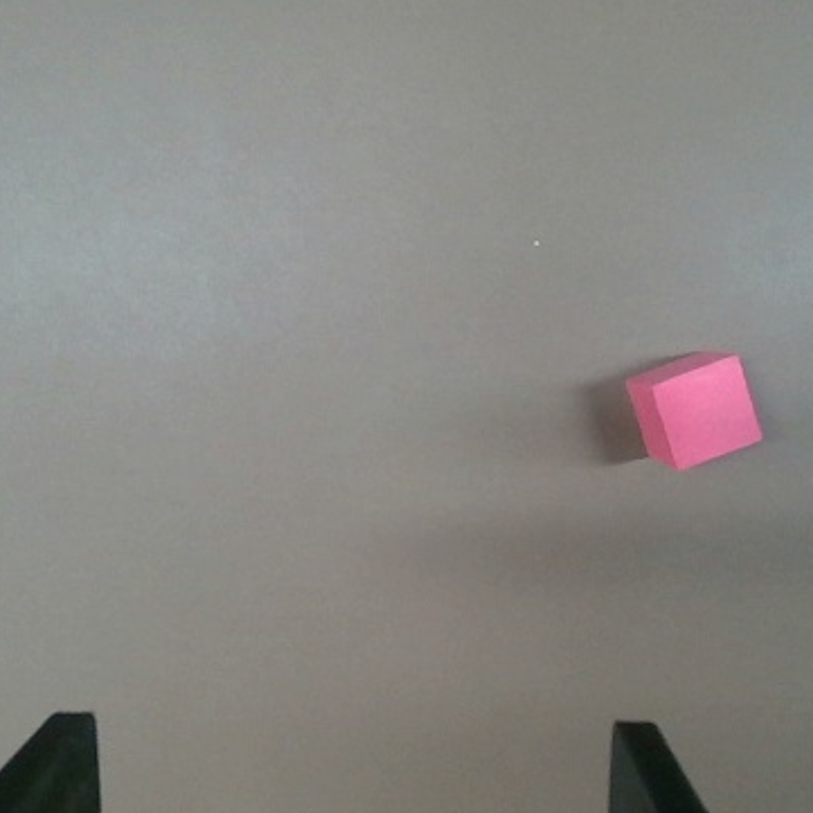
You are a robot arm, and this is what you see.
Q: side-to-side offset of the red cube at (694, 408) from fingertips
Use millimeters. Reply in plain English.
A: Measured sideways from the fingers, the position of the red cube at (694, 408) is 193 mm right.
Q: wrist cam: the red cube at (694, 408) above or below the jaws' center line, how far
Use millimeters. Reply in plain English.
A: Relative to where the jaws point in the wrist view, the red cube at (694, 408) is 47 mm up.
Q: Compute the depth of the red cube at (694, 408) in camera coordinates. Use millimeters. Reply in plain English.
A: In this image, the depth of the red cube at (694, 408) is roughly 561 mm.
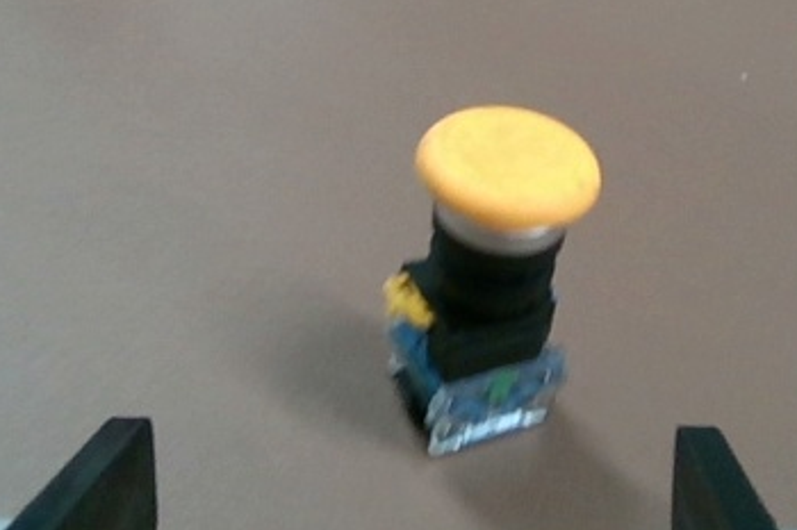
Q: side-to-side offset of the button at (490, 267) from fingertips
Use millimeters. Reply in plain English.
A: Measured sideways from the fingers, the position of the button at (490, 267) is 14 mm right.
Q: wrist cam: the button at (490, 267) above or below the jaws' center line, how far
Use millimeters. Reply in plain English.
A: Relative to where the jaws point in the wrist view, the button at (490, 267) is 34 mm up.
Q: Compute the depth of the button at (490, 267) in camera coordinates. Use millimeters. Reply in plain English.
A: In this image, the depth of the button at (490, 267) is roughly 186 mm.
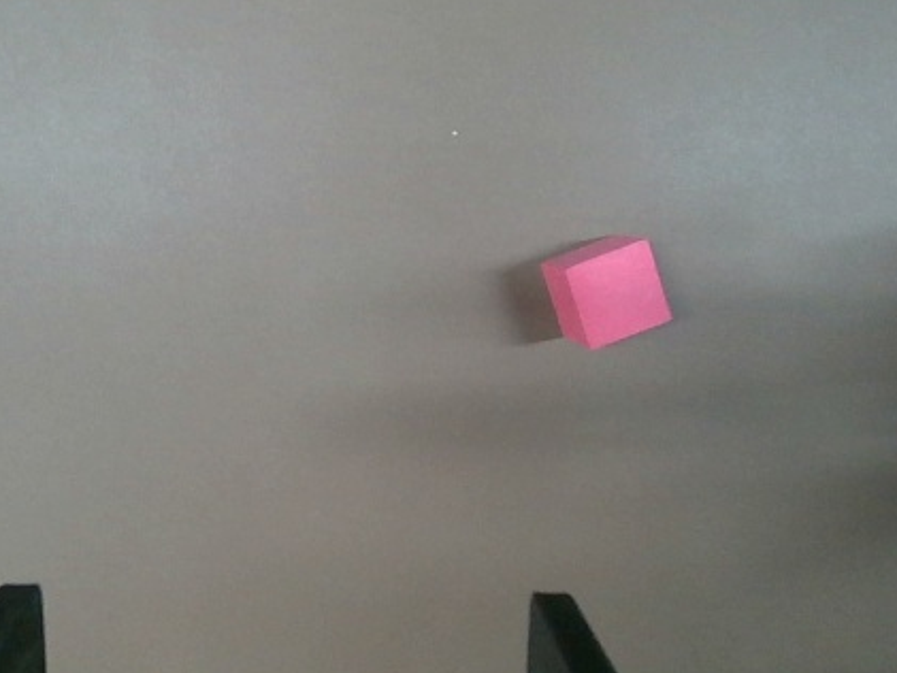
Q: side-to-side offset of the red cube at (604, 294) from fingertips
Use millimeters. Reply in plain English.
A: Measured sideways from the fingers, the position of the red cube at (604, 294) is 188 mm right.
Q: wrist cam: the red cube at (604, 294) above or below the jaws' center line, how far
Use millimeters. Reply in plain English.
A: Relative to where the jaws point in the wrist view, the red cube at (604, 294) is 49 mm up.
Q: Compute the depth of the red cube at (604, 294) in camera coordinates. Use millimeters. Reply in plain English.
A: In this image, the depth of the red cube at (604, 294) is roughly 556 mm.
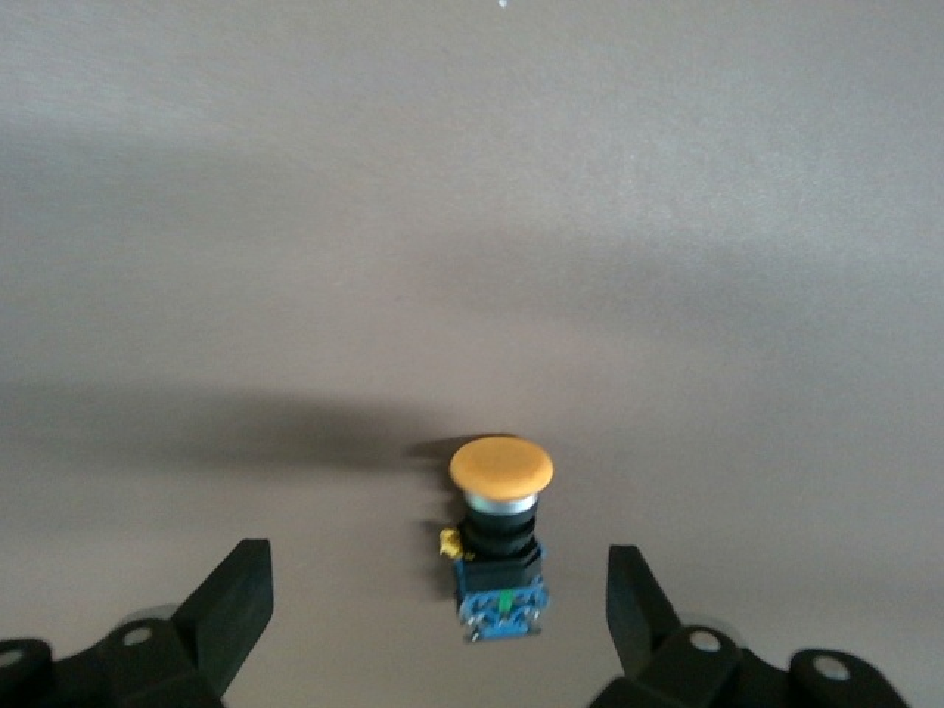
Q: side-to-side offset of the button at (500, 539) from fingertips
Use millimeters. Reply in plain English.
A: Measured sideways from the fingers, the position of the button at (500, 539) is 19 mm right.
Q: Compute the depth of the button at (500, 539) in camera coordinates. Use millimeters. Reply in plain English.
A: In this image, the depth of the button at (500, 539) is roughly 218 mm.
